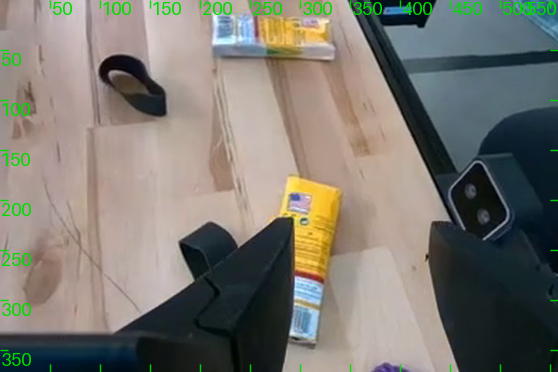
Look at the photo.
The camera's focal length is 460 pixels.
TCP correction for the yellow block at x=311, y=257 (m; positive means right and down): (-0.016, 0.082)
